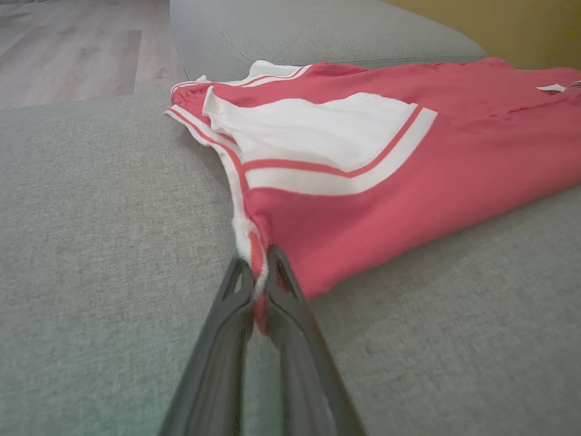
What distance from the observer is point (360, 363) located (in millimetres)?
106

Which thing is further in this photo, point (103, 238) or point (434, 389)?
point (103, 238)

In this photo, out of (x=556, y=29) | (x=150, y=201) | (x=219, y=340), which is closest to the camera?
(x=219, y=340)

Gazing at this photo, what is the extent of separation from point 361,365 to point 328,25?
617mm

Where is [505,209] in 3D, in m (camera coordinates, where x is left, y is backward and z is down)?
(-0.114, -0.168, -0.005)

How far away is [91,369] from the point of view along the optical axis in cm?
9.2

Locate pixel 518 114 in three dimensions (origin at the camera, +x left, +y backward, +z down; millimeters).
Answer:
(-177, -245, -80)

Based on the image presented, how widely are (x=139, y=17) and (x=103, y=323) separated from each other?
2.629 metres

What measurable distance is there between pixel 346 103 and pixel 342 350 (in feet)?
0.589

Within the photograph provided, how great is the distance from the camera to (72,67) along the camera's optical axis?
4.197 ft

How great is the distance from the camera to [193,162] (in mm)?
179

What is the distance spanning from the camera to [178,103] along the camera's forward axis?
8.78 inches

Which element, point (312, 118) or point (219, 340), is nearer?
point (219, 340)

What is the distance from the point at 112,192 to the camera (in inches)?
6.07

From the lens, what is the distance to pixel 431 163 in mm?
173

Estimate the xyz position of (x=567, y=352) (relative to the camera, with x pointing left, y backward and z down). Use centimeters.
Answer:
(-10.8, -11.9, 5.3)

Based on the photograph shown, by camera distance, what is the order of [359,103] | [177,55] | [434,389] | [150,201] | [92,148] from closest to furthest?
[434,389]
[150,201]
[92,148]
[359,103]
[177,55]

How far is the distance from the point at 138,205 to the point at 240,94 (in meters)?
0.142

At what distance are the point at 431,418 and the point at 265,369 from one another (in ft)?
0.185

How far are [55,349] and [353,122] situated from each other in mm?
193

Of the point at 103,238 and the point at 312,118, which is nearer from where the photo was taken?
the point at 103,238

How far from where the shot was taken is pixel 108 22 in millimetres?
1906

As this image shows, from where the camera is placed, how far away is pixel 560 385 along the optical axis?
0.110m
